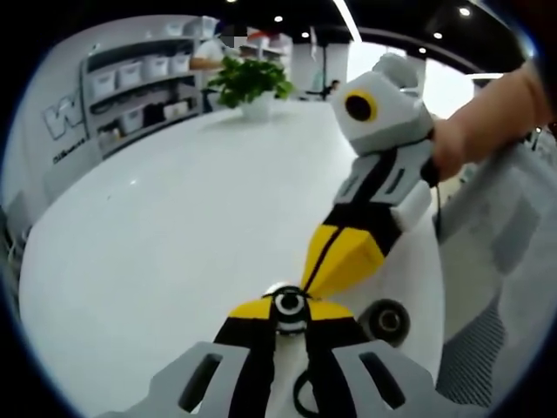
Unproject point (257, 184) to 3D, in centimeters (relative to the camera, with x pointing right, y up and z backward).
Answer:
(-4.3, 4.7, -28.6)

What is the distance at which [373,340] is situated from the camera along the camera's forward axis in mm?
95

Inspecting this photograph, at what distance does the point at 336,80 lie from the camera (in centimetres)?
362.0

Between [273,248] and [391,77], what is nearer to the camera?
[391,77]

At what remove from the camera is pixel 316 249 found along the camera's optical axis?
0.123 meters

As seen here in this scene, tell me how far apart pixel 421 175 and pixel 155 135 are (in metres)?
1.084

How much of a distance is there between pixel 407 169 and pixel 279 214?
15.9cm

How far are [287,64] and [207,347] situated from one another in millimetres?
4702

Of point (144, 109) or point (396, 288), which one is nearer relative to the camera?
point (396, 288)

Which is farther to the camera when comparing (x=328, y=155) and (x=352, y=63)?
(x=352, y=63)

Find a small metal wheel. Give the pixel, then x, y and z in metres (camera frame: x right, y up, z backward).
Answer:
[289, 300], at (0.003, -0.062, -0.122)

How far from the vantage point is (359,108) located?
4.56 inches

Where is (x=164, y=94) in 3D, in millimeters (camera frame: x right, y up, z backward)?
(-1551, 1549, -1649)

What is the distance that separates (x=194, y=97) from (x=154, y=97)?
2.105 ft

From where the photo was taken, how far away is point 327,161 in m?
0.353

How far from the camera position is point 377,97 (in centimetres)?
10.1

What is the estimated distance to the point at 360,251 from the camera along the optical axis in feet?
0.314

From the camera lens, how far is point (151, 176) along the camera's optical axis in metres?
0.337
